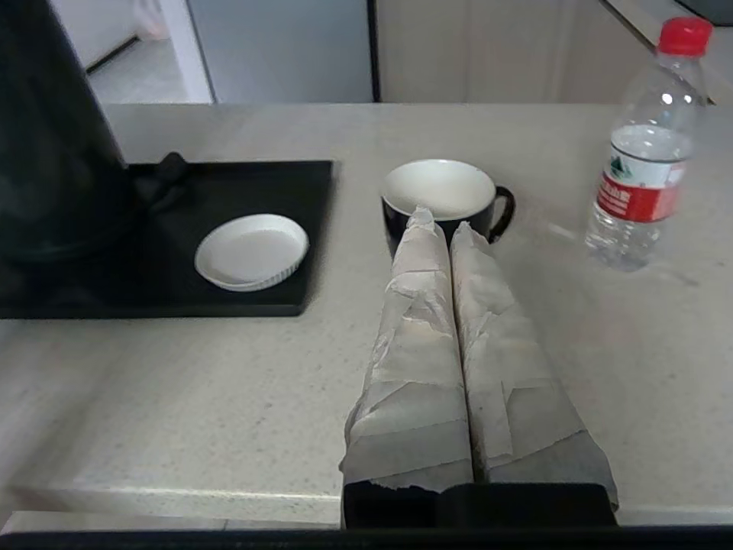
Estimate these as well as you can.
From the camera's point of view, which is nearer: the point at 183,231 or the cup at 441,187? Reply in plain English. Of the point at 183,231 and the cup at 441,187, nearest the camera position is the cup at 441,187.
Less than 70cm from the camera: is that where the point at 702,428 is? (Y/N) Y
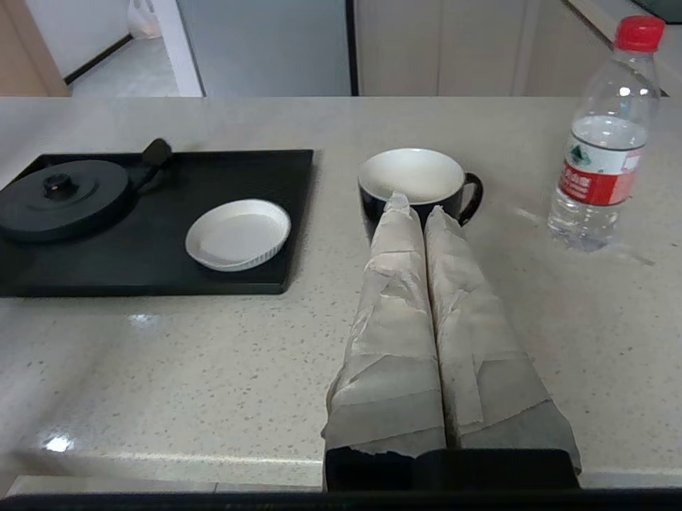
From the camera's point of view, which is nearer: the point at 259,230 or the point at 289,56? Reply in plain English. Of the point at 259,230 and the point at 289,56, nearest the camera position is the point at 259,230.
Less than 60cm from the camera: is that where the point at 567,399 is? (Y/N) Y
